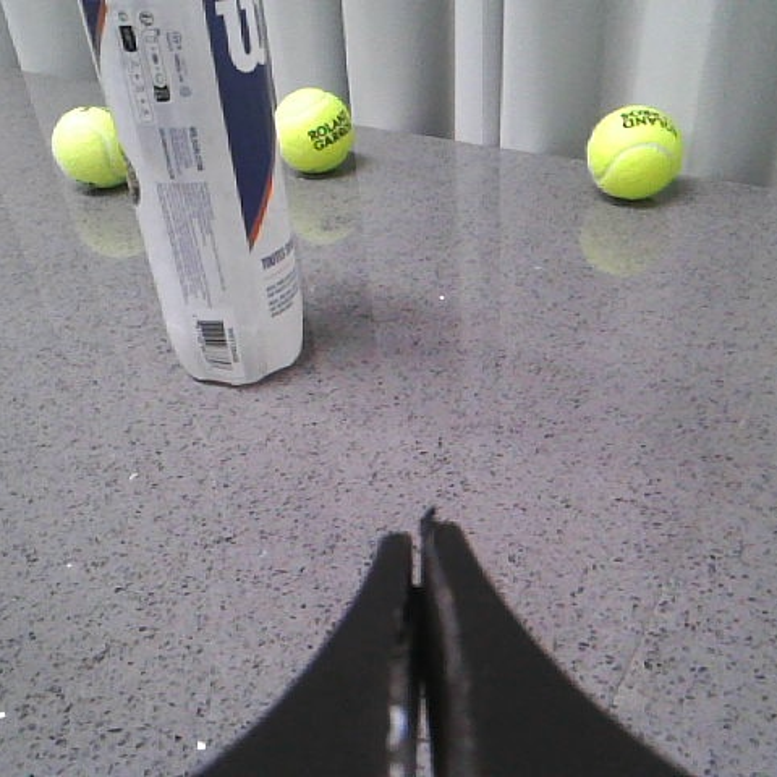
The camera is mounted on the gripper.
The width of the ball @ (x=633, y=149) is 7 centimetres.
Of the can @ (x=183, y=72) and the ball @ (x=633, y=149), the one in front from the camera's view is the can.
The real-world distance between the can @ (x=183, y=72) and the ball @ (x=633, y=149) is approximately 35 centimetres.
